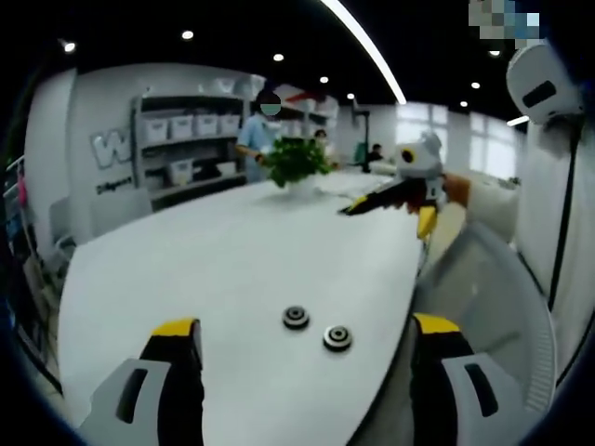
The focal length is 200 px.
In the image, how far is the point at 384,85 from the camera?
3638 mm

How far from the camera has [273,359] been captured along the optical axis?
0.235 meters

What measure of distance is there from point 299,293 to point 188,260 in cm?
32.4

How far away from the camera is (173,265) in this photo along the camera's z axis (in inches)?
17.53

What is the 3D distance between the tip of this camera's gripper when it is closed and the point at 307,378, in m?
0.167

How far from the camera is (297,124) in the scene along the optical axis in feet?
11.060

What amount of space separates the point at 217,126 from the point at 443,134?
469.6cm

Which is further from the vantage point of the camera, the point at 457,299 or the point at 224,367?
the point at 457,299

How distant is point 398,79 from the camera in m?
3.027

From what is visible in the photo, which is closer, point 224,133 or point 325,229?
point 325,229

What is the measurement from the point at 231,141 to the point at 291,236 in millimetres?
2569

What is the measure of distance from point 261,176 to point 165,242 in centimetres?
136.6

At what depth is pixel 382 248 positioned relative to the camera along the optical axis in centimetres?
52.1

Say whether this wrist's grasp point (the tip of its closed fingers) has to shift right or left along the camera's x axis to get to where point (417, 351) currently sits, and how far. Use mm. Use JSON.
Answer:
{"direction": "right", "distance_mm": 54}

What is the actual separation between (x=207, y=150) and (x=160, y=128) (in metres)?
0.980

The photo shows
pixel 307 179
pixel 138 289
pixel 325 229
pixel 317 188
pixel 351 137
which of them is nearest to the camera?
pixel 138 289

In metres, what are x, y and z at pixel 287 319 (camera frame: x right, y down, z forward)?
(-0.021, 0.144, 0.288)

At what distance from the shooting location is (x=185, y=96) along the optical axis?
60.43 inches

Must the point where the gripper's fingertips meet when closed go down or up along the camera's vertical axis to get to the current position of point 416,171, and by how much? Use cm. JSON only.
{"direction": "up", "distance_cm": 15.2}

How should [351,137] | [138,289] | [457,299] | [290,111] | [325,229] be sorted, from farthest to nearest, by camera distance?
[351,137] → [290,111] → [325,229] → [138,289] → [457,299]

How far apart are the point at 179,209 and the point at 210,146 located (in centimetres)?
194.6

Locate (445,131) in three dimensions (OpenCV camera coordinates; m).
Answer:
(3.420, -2.279, 3.315)

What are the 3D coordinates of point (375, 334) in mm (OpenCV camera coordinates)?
(119, 172, 267)

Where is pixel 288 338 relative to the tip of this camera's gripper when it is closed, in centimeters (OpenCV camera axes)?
(-2.3, 11.3, 15.6)

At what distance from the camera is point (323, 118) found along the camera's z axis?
3956mm

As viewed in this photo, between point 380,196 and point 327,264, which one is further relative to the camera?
point 327,264

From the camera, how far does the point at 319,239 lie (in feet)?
1.925
